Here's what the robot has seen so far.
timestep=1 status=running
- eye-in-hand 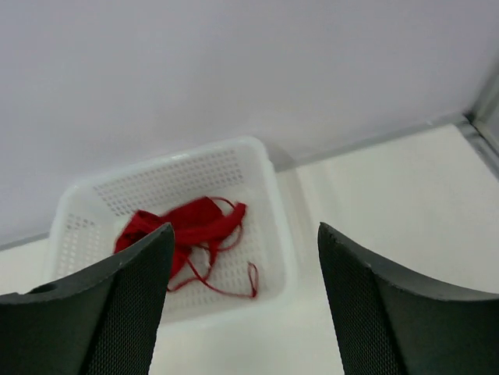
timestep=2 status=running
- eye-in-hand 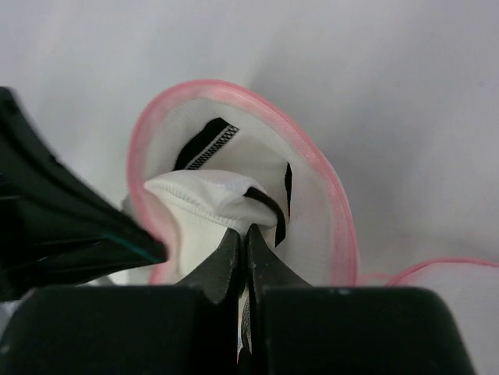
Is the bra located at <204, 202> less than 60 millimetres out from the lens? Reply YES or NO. NO
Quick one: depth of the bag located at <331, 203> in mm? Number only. 151
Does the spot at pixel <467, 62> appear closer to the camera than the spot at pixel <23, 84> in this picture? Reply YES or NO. YES
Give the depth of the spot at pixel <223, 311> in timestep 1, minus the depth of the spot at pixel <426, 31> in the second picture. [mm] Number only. 159
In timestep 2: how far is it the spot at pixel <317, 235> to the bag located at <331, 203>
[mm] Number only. 18
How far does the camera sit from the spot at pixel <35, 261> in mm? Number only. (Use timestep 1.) 557
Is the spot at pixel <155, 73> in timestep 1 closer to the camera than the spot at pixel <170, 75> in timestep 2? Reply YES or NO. NO
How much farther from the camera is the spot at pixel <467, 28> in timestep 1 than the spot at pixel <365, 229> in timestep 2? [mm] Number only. 188
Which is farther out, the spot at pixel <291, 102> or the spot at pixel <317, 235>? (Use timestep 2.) spot at pixel <291, 102>
